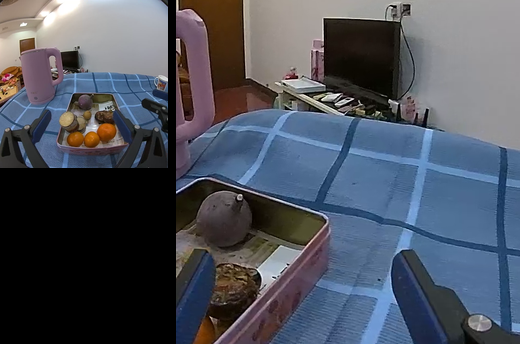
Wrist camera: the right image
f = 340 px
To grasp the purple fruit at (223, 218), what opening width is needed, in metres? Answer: 0.050 m wide.
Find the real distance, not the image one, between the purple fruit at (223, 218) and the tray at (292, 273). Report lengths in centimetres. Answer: Roughly 9.2 cm.
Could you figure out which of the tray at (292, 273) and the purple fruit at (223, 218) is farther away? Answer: The purple fruit sits farther back.
